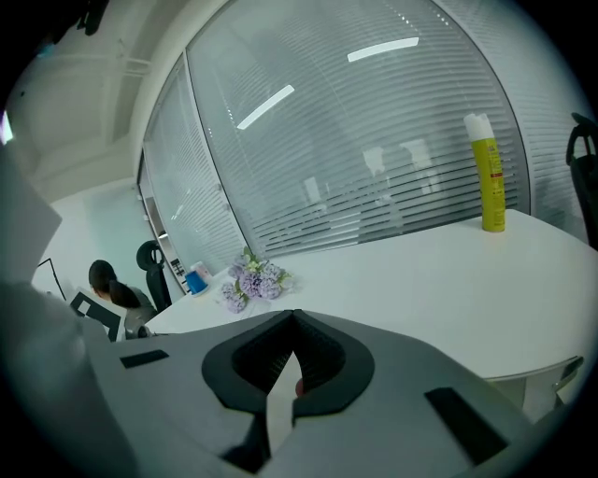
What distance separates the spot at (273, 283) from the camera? 279 millimetres
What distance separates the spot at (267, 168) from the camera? 448 millimetres
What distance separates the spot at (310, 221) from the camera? 455 millimetres
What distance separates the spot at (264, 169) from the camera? 454 millimetres
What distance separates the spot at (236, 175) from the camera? 510 millimetres
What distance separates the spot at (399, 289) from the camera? 174 millimetres
